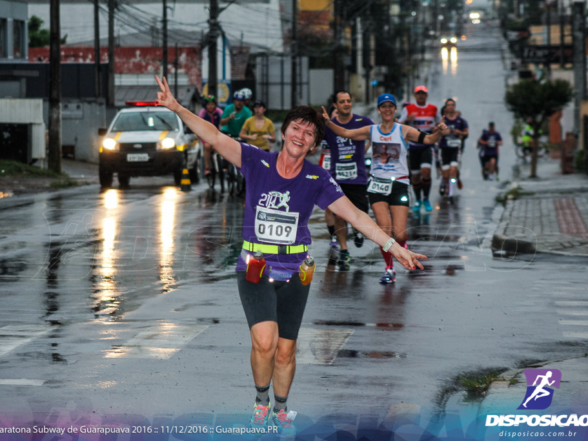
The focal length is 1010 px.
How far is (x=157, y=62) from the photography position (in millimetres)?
67937

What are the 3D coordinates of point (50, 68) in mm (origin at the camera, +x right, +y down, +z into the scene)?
(-6974, -4366, 28824)

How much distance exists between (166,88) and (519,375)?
9.80 feet

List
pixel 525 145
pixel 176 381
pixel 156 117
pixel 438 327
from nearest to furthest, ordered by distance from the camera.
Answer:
pixel 176 381
pixel 438 327
pixel 156 117
pixel 525 145

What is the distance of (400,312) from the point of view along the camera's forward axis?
9.40 m

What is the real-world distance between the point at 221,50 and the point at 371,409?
6409 centimetres

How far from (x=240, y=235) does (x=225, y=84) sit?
94.6 ft

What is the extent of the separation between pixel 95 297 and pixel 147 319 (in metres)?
1.27

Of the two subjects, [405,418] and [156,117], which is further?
[156,117]

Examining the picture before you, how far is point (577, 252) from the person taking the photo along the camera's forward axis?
13.5 metres

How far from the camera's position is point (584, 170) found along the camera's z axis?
3083 cm

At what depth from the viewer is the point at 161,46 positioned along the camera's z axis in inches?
2962

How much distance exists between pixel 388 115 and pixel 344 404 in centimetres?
571

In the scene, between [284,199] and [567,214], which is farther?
[567,214]

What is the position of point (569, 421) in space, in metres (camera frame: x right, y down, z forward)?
(1.54, 1.12, 5.65)

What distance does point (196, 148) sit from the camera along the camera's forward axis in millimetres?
26840

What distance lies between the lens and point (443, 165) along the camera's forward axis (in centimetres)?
2130

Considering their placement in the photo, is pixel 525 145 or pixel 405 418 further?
pixel 525 145

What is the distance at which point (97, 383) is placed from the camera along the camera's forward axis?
6.48m

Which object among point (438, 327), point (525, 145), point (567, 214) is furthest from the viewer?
point (525, 145)

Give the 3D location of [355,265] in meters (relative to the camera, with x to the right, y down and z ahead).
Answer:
(0.77, 0.56, 12.62)

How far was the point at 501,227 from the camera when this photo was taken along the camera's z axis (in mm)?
15853

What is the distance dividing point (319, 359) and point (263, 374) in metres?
1.79
